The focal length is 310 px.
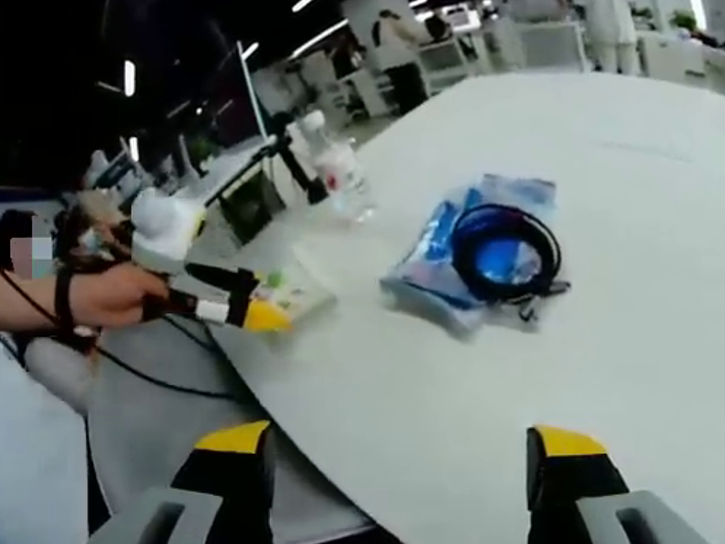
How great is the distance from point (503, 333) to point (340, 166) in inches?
11.95

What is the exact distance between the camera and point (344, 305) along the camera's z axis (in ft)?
1.149

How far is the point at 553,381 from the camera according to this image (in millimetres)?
183

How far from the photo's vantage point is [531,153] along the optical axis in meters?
0.408

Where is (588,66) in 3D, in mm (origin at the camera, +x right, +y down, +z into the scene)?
(1310, -1277, 1165)

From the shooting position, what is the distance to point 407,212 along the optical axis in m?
0.432

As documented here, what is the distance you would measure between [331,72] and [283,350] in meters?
5.151

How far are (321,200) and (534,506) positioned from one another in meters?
0.597

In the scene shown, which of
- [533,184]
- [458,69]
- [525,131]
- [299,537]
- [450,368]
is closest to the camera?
[299,537]

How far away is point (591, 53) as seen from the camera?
149.8 centimetres

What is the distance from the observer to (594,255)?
23.6cm

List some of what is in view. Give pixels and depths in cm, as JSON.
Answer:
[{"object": "bottle", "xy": [343, 180], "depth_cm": 42.1}, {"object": "cup", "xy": [296, 293], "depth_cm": 31.8}, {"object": "packet", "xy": [486, 253], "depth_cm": 28.3}]

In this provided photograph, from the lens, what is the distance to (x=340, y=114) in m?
4.347

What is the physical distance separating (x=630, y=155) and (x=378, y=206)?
416 millimetres

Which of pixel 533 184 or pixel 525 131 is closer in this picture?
pixel 533 184

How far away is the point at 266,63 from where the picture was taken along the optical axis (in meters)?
4.251

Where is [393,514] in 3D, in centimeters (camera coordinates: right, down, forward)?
(1.7, 17.0, 16.8)

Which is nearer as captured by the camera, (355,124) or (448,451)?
(448,451)
